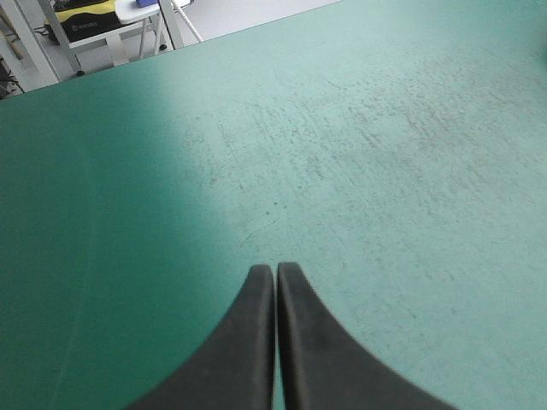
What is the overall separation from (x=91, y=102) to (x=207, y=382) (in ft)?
1.998

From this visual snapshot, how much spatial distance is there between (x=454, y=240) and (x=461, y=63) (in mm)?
280

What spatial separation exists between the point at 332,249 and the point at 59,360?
21.8cm

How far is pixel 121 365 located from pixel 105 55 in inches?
102.16

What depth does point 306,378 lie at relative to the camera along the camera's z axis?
0.215 feet

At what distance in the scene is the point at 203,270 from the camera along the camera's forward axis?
347mm

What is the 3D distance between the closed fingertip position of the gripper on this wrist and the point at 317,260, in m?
0.218

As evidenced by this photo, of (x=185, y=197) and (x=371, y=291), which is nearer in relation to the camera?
(x=371, y=291)

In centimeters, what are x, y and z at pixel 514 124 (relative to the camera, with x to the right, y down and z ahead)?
(23.7, -5.8, 41.3)

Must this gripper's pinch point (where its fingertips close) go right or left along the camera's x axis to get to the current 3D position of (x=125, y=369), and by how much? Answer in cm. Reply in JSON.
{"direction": "left", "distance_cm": 10.2}

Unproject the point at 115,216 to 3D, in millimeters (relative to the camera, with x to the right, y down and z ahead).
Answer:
(-151, 32, 415)

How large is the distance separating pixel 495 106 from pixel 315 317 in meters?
0.430

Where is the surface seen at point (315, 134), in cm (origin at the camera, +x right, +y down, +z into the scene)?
(4.9, -5.4, 45.7)

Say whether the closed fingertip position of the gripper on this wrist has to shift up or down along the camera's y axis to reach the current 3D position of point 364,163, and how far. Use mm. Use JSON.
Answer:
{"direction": "up", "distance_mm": 51}

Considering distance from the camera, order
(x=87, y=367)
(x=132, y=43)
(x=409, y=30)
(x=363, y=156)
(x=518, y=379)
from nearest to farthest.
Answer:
(x=518, y=379), (x=87, y=367), (x=363, y=156), (x=409, y=30), (x=132, y=43)

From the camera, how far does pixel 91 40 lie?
2.476 m

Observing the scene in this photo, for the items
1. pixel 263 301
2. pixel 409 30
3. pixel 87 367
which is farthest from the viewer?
pixel 409 30

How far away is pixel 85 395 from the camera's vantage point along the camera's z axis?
287 millimetres

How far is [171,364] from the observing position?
0.292m

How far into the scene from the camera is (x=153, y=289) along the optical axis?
34.1cm

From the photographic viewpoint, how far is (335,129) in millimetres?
459

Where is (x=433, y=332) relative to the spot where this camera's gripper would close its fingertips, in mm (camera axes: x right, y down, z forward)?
(104, 65, 156)

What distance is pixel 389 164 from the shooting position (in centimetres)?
40.2

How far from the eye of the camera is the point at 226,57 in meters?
0.640

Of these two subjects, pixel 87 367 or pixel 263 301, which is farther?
pixel 87 367

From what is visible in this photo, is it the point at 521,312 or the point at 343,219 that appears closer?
the point at 521,312

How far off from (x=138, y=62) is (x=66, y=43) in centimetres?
208.6
